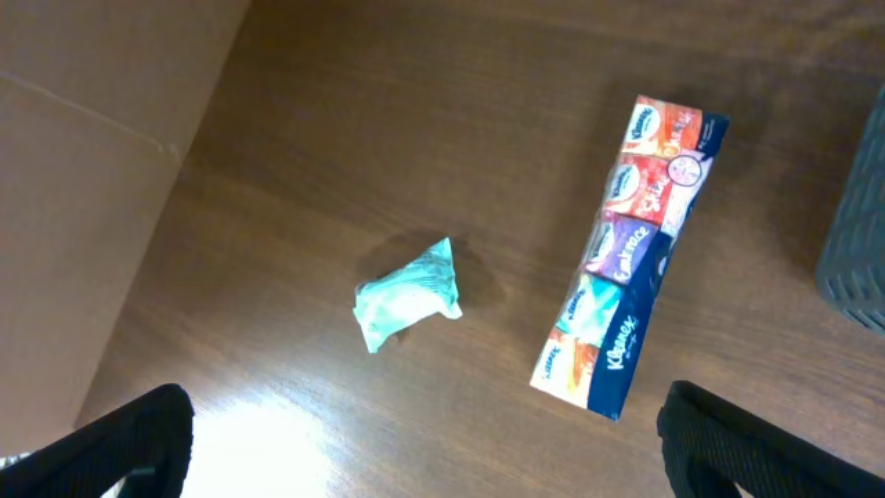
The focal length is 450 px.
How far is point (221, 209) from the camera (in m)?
0.570
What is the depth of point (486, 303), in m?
0.451
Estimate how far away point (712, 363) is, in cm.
38.4
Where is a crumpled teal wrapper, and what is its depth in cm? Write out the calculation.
Location: (408, 293)
Endpoints: (356, 318), (455, 276)
Size in the image = √((455 - 356)² + (318 - 276)²) = 108 px
Real size ≈ 10.9 cm
Distance from the camera = focal length · real size / size in the image = 450 · 10.9 / 108 = 45.4 cm
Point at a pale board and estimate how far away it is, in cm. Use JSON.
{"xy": [83, 180], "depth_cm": 50.3}
